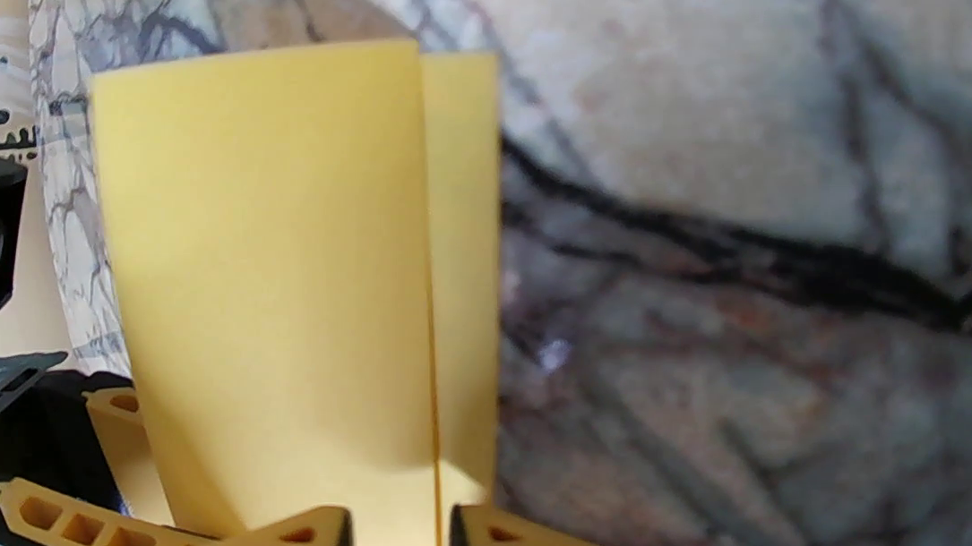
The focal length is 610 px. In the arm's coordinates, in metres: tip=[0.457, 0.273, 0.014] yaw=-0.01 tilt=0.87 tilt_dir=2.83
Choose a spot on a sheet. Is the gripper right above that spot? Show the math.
Sheet: pixel (264, 258)
Going straight down, the gripper lands at: (449, 466)
Offset right in the picture: about -0.030 m
Offset up in the picture: about 0.034 m
Picture right, in the arm's axes = (cos(yaw), sin(yaw)) = (cos(-0.01), sin(-0.01)) = (1.000, -0.010)
Picture up, in the arm's axes = (-sin(yaw), cos(yaw)) = (0.010, 1.000)
Move = offset right * picture right + offset up * picture up = -0.030 * (1.000, -0.010) + 0.034 * (0.010, 1.000) = (-0.030, 0.034) m
Target = tip + move = (0.457, 0.273) + (-0.030, 0.034) = (0.427, 0.307) m
Distance to move = sqrt((-0.030)^2 + 0.034^2) = 0.045 m
Lined up (within 0.02 m)? 0.045 >= 0.02, so no
